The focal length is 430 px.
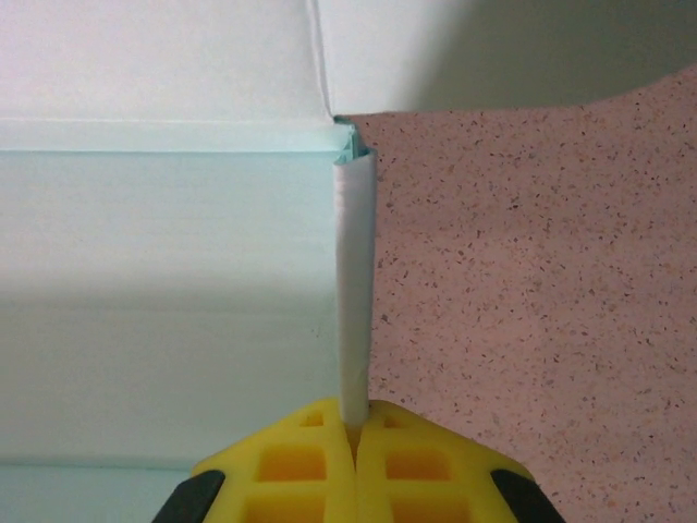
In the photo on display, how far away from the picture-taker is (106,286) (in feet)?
0.395

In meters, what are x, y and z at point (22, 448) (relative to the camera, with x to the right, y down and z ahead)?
(-0.104, 0.058, 0.134)

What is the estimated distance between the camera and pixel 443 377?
24.2cm

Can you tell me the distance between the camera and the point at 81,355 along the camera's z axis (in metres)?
0.127

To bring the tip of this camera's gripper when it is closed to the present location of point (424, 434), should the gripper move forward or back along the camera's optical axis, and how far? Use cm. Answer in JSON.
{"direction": "back", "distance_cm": 1.9}

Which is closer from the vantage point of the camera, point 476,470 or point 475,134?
point 476,470

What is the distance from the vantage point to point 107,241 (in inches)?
4.59

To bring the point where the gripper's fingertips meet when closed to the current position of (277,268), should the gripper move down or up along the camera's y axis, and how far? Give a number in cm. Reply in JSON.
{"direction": "up", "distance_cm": 3.4}

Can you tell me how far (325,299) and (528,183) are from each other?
0.627 feet

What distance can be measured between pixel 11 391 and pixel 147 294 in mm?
60

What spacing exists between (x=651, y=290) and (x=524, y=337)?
0.259 ft

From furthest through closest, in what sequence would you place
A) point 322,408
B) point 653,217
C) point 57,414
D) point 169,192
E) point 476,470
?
point 653,217, point 57,414, point 169,192, point 322,408, point 476,470

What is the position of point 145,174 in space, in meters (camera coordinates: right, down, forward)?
(-0.053, -0.024, 0.110)

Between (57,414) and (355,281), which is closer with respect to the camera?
(355,281)

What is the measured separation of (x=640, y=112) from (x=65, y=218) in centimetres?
30.6

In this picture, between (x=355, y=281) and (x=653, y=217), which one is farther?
(x=653, y=217)

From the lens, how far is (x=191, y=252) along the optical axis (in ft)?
0.376

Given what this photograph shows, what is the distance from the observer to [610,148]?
257 mm

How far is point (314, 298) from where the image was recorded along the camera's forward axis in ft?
0.378

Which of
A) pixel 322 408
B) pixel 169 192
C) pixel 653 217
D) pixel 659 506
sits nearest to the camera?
pixel 322 408

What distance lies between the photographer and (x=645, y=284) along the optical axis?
0.244m

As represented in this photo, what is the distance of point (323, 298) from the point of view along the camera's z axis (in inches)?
4.53

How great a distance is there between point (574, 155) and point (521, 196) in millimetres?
43

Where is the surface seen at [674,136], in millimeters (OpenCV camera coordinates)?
(197, -79, 257)

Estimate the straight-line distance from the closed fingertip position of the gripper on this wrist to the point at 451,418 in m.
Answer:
0.163

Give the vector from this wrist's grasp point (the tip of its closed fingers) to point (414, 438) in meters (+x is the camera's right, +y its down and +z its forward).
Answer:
(0.010, -0.005, -0.020)
